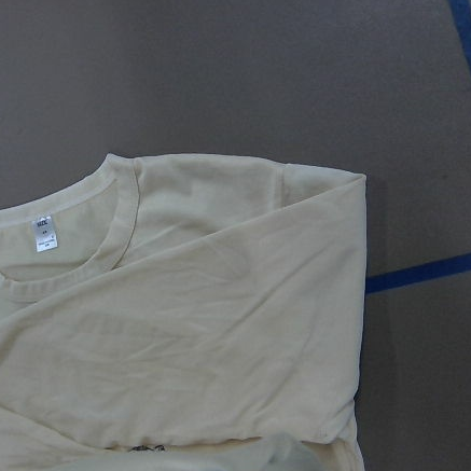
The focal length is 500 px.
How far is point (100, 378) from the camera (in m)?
0.385
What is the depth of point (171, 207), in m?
0.356
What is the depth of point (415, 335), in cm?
30.6
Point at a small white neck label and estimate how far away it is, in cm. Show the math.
Pixel: (43, 226)
Edges: (42, 216), (47, 249)
Apparent size = sqrt((47 - 42)^2 + (249 - 216)^2) = 33 px
Physical size ≈ 2.7 cm
Distance = focal length * physical size / apparent size = 500 * 2.7 / 33 = 40.9 cm
